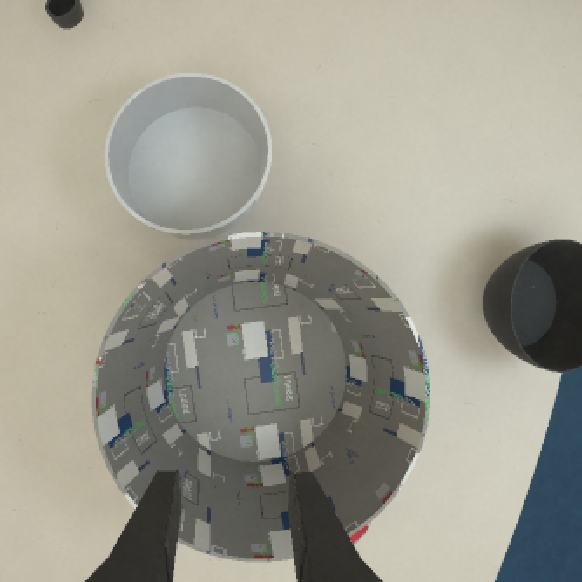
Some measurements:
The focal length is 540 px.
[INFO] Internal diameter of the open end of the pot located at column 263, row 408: 239 mm
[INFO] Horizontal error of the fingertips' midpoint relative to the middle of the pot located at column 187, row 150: 181 mm
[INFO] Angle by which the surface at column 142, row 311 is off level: 79 deg
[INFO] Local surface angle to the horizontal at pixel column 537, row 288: 0 deg
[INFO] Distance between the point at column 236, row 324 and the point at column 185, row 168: 161 mm
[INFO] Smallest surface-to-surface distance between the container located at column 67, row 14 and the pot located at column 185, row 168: 142 mm
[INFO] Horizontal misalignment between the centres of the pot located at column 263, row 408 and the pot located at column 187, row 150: 207 mm
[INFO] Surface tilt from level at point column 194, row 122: 0 deg
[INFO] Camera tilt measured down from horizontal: 84 deg
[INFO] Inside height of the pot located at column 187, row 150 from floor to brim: 78 mm
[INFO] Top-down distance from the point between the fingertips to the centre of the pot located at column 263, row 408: 30 mm
